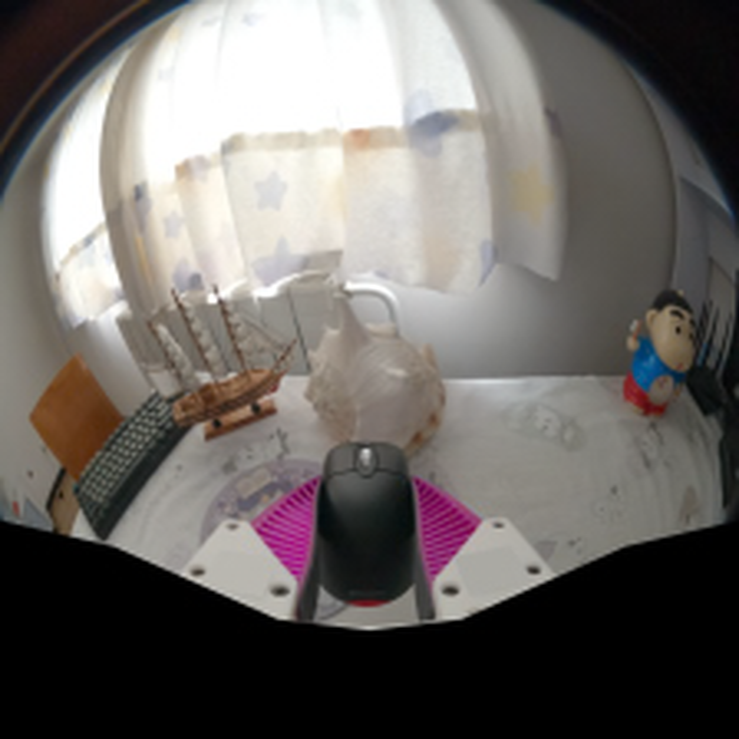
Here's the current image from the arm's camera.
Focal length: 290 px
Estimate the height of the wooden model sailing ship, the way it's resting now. 17.1 cm
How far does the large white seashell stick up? 14.6 cm
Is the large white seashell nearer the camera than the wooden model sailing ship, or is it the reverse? The large white seashell
